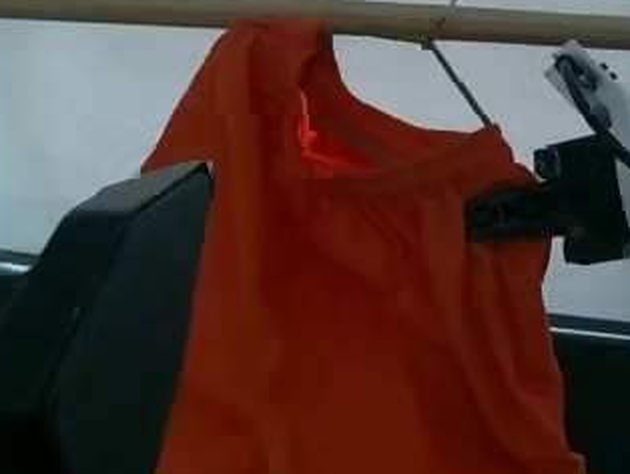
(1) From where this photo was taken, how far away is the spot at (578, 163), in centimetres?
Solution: 41.9 centimetres
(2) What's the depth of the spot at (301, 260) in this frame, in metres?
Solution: 0.523 metres
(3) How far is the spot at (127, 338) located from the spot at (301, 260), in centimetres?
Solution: 44.5 centimetres
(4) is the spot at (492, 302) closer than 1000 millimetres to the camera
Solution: Yes
